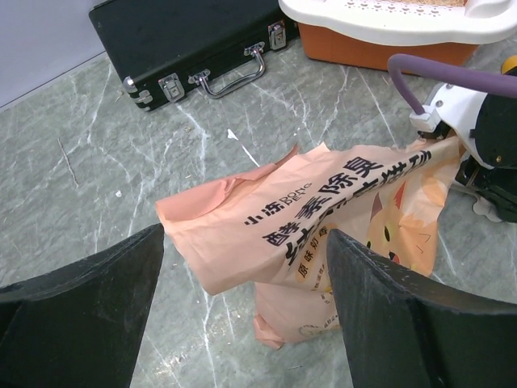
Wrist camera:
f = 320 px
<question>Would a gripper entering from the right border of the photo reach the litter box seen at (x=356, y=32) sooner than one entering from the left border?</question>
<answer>Yes.</answer>
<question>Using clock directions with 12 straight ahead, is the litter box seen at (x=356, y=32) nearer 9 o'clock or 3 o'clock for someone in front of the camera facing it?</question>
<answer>9 o'clock.</answer>
